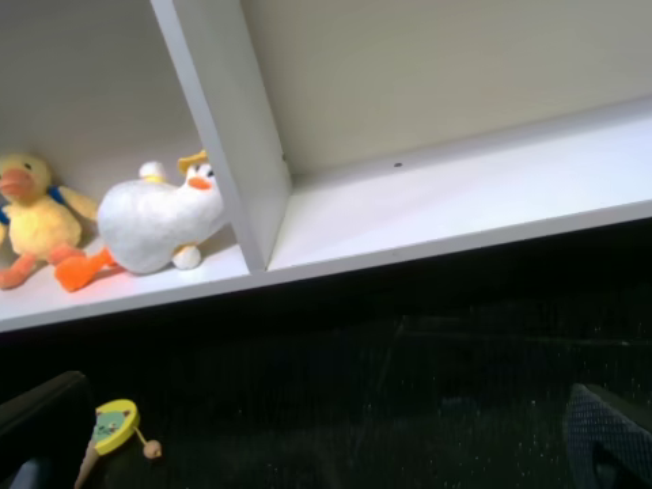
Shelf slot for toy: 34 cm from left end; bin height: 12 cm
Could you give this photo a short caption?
Plush toys on a white shelf
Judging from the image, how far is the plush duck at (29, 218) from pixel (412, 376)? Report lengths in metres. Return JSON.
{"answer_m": 0.38}
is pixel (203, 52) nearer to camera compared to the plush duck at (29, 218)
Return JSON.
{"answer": true}
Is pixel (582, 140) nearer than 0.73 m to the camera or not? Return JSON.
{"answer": true}
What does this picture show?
Two plush toys sit in the left part of a white shelf beside an empty compartment, with a small rattle-drum-like toy on the dark surface below.
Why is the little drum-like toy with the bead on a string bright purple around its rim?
Its rim is actually yellow, not purple.
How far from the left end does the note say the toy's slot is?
The note says the slot is 34 cm from the left end.
